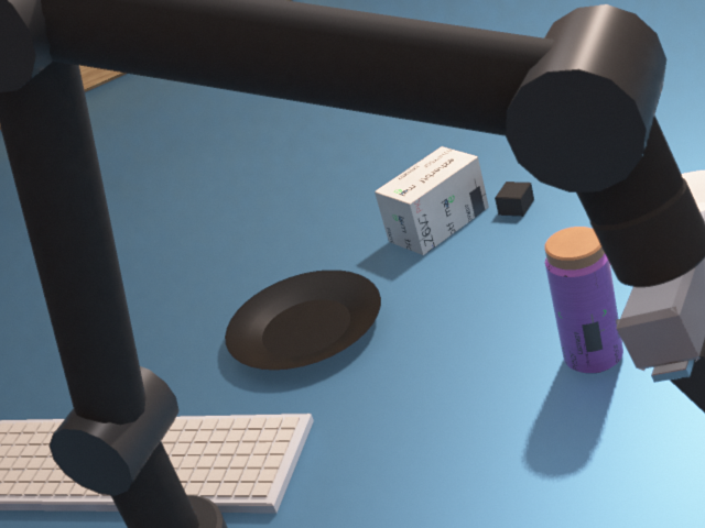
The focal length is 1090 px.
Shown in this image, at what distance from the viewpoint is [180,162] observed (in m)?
1.801

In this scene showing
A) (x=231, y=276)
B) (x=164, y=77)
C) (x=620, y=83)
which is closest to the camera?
(x=620, y=83)

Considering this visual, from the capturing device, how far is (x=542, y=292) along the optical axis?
1249 millimetres

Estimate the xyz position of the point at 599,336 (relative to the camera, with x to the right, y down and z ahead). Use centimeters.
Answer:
(24.6, 7.2, 107.8)

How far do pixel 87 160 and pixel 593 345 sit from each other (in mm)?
551

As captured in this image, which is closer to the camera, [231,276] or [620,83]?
[620,83]

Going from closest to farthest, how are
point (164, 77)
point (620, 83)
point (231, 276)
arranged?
point (620, 83)
point (164, 77)
point (231, 276)

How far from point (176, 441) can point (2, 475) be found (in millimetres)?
199

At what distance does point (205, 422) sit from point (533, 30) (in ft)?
3.368

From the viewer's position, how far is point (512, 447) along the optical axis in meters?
1.054

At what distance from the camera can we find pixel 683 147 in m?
1.433

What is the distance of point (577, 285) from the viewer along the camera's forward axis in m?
1.045

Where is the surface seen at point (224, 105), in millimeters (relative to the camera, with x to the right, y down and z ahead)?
(-230, -285, 1957)

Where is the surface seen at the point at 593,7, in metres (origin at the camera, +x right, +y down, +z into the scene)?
(0.143, -0.153, 0.642)

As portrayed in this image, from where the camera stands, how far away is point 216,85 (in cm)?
67.8

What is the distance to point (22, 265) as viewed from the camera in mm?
1637

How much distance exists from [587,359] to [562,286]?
3.59 inches

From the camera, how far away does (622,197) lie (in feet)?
2.048

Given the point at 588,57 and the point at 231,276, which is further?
the point at 231,276

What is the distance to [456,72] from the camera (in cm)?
62.1

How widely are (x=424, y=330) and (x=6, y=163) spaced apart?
1.060 meters

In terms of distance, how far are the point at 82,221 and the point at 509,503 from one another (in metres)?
0.468
